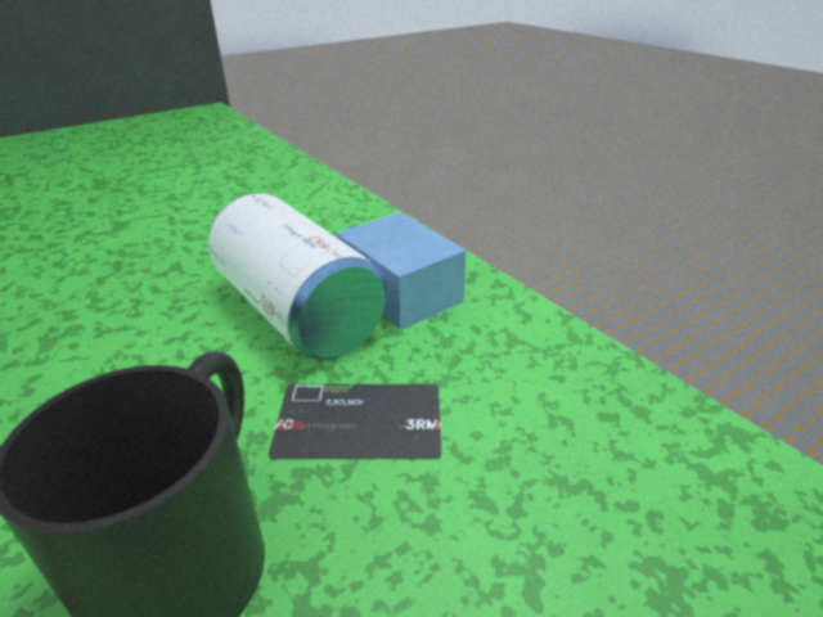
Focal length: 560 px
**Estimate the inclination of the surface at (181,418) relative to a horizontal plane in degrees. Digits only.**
90

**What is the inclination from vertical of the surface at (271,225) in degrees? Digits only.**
78

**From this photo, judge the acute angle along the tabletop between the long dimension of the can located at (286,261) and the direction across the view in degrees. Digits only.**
52

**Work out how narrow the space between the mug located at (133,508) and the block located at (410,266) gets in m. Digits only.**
0.117

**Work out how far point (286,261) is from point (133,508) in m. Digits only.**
0.175

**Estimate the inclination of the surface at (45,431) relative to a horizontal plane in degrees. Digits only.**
90

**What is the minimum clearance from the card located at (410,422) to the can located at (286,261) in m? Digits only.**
0.015

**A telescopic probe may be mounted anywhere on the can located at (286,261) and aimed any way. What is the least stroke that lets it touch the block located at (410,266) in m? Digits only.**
0.009

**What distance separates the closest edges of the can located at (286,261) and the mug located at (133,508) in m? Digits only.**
0.049

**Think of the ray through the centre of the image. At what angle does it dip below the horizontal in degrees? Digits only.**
35

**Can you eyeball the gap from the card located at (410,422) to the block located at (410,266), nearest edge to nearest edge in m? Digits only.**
0.051

